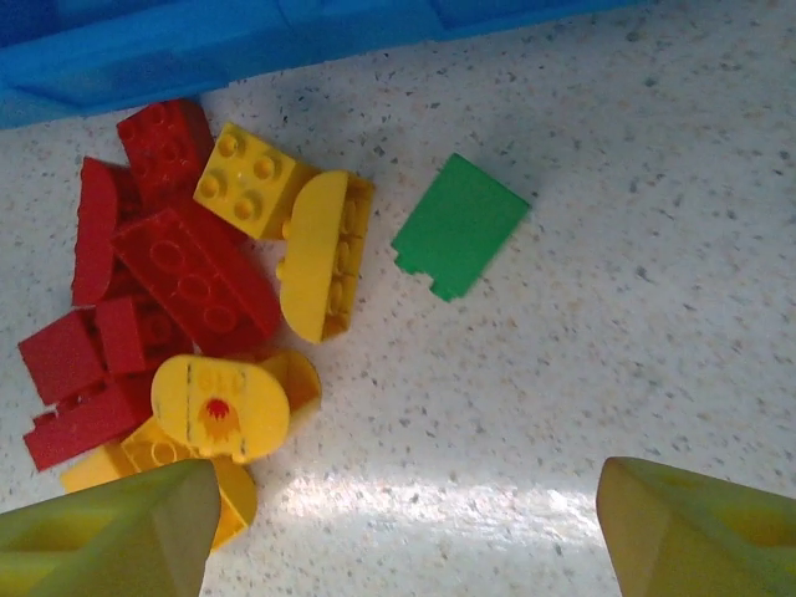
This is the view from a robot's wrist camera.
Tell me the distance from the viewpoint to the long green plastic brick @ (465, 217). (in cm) It's about 16.2 centimeters away.
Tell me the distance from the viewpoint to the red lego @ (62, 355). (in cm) It's about 21.0 centimeters away.
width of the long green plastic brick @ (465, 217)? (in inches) 1.2 inches wide.
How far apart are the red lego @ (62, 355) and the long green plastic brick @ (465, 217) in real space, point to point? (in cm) Roughly 18.3 centimeters in a straight line.
